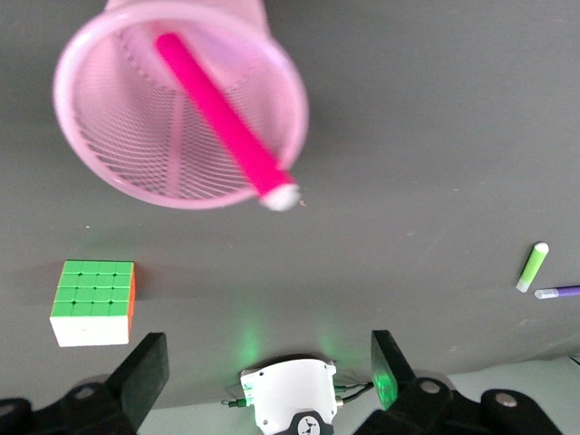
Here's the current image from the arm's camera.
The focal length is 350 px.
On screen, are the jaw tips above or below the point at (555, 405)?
Above.
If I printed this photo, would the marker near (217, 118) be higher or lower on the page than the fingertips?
Higher.
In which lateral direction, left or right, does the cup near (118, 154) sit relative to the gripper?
Left.
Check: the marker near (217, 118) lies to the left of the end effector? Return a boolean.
True
